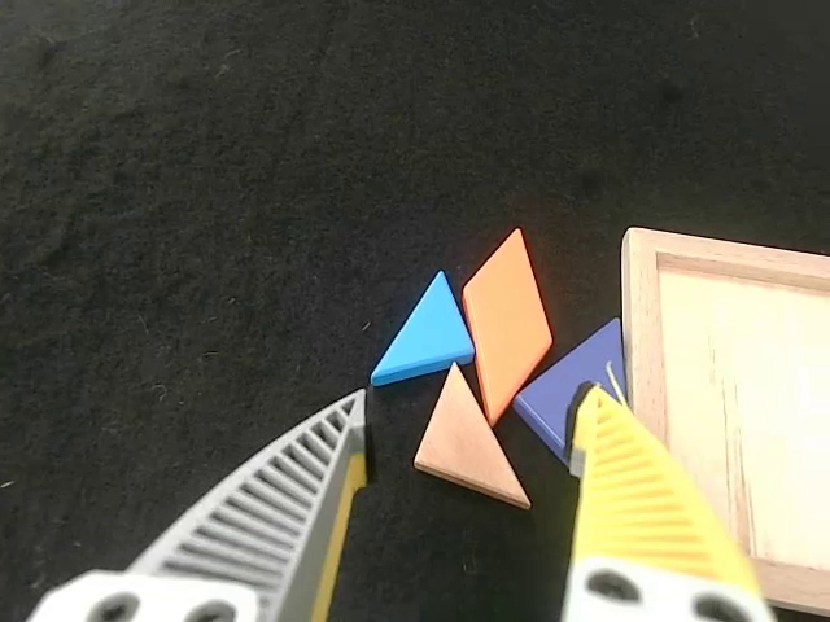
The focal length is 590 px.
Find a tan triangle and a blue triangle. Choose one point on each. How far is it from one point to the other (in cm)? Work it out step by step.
Tan triangle: at (470, 443), depth ≈ 17.2 cm
Blue triangle: at (423, 340), depth ≈ 18.7 cm
Difference across the image ≈ 3.2 cm
Depth difference = 18.7 - 17.2 = 1.5 cm
Straight-line distance = sqrt(difference across the image^2 + depth difference^2) = sqrt(3.2^2 + 1.5^2) = 3.5 cm
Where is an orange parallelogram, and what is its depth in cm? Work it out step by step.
Pixel: (505, 322)
Opposite edges: (471, 333), (546, 318)
Size in the image = sqrt((546 - 471)^2 + (333 - 318)^2) = 76 px
True size ≈ 2.5 cm
Depth = focal length * true size / size in the image = 590 * 2.5 / 76 = 19.4 cm
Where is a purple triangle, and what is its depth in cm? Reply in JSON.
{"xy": [555, 391], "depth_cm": 18.0}
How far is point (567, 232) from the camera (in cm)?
22.2
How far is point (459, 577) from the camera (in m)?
0.16
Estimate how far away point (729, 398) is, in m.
0.19
